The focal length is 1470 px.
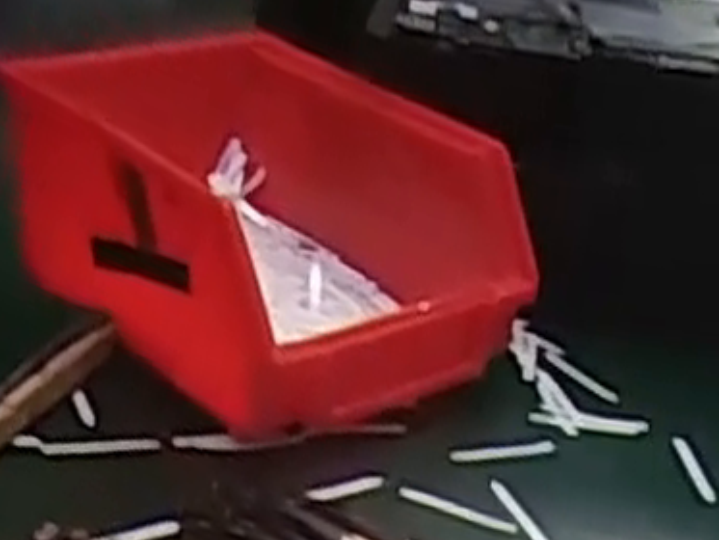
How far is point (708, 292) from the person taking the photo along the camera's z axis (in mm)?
497

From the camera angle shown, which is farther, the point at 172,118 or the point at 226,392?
the point at 172,118

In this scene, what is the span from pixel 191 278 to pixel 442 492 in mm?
89

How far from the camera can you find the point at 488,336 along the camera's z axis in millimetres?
433

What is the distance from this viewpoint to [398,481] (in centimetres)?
39.6

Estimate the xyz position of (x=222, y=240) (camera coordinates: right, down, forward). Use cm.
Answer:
(-3.6, -0.8, 38.3)

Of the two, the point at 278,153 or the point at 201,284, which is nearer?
the point at 201,284

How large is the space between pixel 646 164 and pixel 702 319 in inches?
2.35

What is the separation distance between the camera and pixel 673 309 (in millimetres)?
500

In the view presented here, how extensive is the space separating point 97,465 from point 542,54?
0.200m

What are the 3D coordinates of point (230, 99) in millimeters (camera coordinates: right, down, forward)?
(-44, -58, 502)

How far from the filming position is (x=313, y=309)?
451 millimetres

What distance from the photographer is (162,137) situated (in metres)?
0.511

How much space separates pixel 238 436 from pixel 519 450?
3.26 inches

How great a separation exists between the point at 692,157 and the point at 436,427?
0.122m

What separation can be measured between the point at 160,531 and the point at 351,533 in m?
0.048

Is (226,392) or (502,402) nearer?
(226,392)

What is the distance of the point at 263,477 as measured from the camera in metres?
0.388

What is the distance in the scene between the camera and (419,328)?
0.413m

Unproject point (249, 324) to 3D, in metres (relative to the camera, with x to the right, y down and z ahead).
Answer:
(-0.029, 0.014, 0.385)

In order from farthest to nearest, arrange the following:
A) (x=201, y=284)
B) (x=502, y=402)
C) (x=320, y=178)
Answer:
1. (x=320, y=178)
2. (x=502, y=402)
3. (x=201, y=284)

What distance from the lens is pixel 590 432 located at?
0.442 metres

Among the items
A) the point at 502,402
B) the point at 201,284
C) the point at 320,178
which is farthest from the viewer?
the point at 320,178
